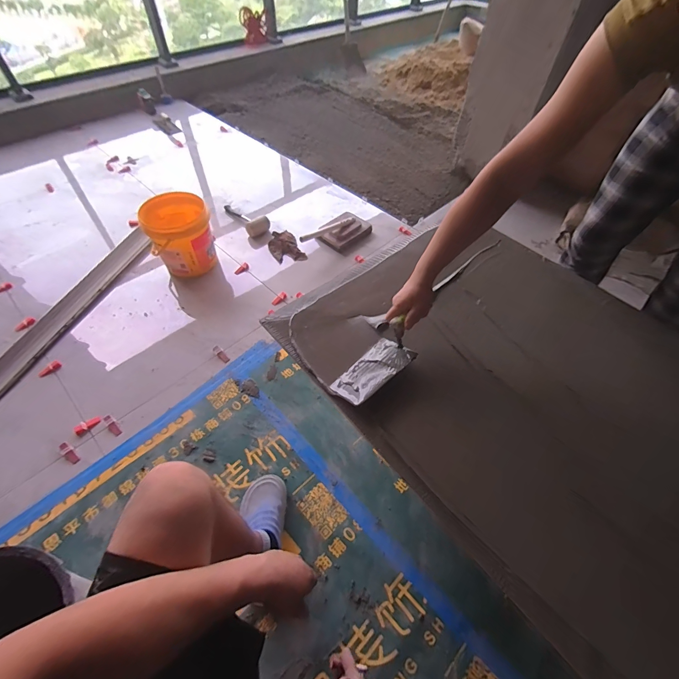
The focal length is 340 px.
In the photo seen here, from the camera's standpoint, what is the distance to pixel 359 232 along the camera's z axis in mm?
1556

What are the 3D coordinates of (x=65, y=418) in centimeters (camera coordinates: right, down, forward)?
(-82.1, 23.7, 101.3)

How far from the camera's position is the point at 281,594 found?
44.9 cm

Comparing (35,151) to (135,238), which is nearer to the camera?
(135,238)

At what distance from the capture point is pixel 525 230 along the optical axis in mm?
1605

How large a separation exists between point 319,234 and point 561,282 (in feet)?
3.109

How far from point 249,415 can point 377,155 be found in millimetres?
1744

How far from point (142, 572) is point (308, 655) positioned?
1.732 ft

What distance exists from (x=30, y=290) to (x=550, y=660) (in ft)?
6.341

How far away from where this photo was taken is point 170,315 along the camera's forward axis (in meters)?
1.267

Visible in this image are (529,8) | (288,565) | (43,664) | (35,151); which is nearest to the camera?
(43,664)

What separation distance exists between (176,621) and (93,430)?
0.828 meters

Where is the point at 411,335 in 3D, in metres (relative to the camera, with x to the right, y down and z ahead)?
(0.160, -0.008, 0.766)

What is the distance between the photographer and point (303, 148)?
2.122m

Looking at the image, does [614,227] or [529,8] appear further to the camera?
[529,8]

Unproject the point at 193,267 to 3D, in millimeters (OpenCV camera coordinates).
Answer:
(-587, -287, 1376)

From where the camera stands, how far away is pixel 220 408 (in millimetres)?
1052

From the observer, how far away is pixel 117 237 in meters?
1.608

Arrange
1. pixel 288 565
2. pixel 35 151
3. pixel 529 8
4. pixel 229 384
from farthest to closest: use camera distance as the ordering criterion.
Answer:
pixel 35 151
pixel 529 8
pixel 229 384
pixel 288 565

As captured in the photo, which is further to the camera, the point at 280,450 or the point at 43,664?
the point at 280,450

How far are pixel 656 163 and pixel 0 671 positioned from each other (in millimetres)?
1221

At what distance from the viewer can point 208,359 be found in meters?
1.147

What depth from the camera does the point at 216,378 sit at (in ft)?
3.642
